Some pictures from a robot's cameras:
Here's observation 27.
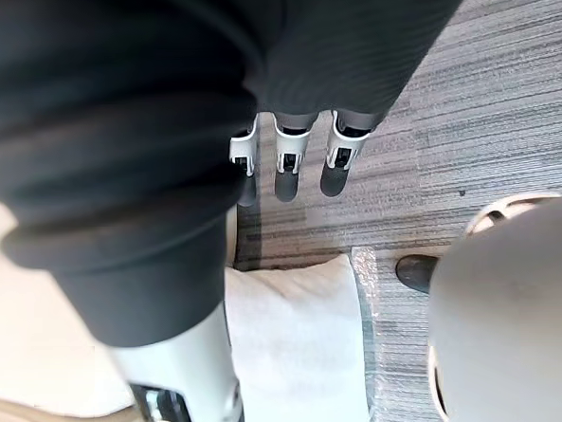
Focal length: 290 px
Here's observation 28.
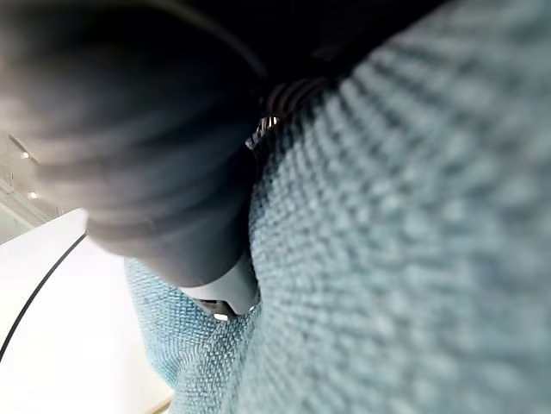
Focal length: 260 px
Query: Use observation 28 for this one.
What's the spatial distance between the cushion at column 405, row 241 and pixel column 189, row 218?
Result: 0.049 m.
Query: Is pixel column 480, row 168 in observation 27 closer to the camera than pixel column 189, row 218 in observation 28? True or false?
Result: False.
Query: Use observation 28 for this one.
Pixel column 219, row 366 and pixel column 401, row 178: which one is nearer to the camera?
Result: Pixel column 401, row 178.
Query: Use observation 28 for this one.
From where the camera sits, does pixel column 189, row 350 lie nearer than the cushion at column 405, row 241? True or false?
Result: False.
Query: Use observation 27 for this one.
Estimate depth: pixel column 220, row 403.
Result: 0.075 m.
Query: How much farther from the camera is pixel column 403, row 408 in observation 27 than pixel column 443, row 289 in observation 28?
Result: 0.459 m.
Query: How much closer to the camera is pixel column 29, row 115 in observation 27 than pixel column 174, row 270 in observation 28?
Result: 0.038 m.
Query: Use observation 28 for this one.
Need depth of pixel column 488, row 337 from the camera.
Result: 0.035 m.
